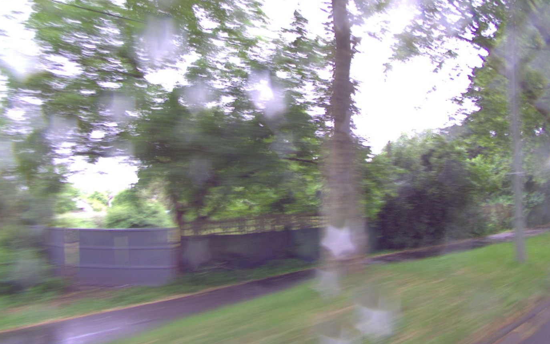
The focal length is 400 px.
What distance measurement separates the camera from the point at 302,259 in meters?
14.5

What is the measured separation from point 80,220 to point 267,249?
22046mm

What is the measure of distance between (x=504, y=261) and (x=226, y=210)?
49.0ft

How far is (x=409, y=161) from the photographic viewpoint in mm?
18969

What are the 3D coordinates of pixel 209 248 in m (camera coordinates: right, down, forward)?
(-2.14, 2.41, 12.83)

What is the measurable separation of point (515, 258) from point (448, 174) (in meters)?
11.5

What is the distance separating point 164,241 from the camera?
12374 mm

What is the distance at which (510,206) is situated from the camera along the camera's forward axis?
29414 millimetres

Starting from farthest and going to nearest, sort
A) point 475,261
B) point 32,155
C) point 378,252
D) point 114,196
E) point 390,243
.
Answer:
point 114,196, point 390,243, point 378,252, point 32,155, point 475,261

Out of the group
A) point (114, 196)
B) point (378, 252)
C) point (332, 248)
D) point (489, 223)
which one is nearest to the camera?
point (332, 248)

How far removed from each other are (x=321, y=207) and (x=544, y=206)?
33.2 m

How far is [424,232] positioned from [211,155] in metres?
12.7

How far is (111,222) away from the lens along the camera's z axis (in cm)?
3077

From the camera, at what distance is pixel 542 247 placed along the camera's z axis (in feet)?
30.7

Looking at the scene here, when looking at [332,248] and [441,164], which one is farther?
[441,164]

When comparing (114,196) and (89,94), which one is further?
(114,196)

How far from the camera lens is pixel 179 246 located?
12.3m

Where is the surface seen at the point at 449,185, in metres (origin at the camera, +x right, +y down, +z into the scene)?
(7.42, 0.55, 17.34)

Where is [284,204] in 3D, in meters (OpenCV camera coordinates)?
(0.41, 1.40, 17.52)

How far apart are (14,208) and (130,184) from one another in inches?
405

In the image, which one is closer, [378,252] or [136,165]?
[136,165]

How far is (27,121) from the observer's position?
10855 mm

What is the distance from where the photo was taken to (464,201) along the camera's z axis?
69.0 feet
